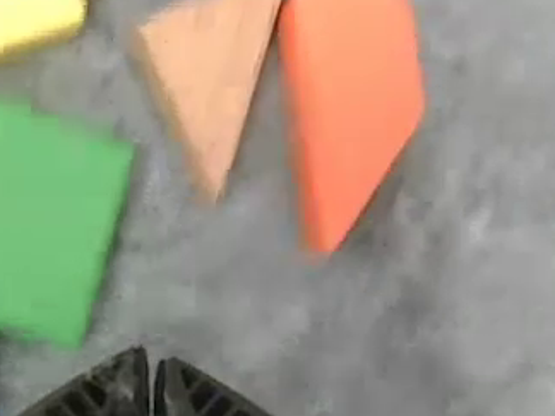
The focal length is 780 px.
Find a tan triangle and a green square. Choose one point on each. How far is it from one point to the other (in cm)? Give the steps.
Tan triangle: pixel (211, 74), depth: about 14.6 cm
Green square: pixel (4, 213), depth: about 12.6 cm
Difference in the image plane: about 4.3 cm
Depth difference = 14.6 - 12.6 = 2.0 cm
Straight-line distance = sqrt(difference in the image plane^2 + depth difference^2) = sqrt(4.3^2 + 2.0^2) = 4.7 cm
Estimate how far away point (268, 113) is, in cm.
15.2
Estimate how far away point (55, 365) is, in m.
0.14
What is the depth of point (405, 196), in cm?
16.0
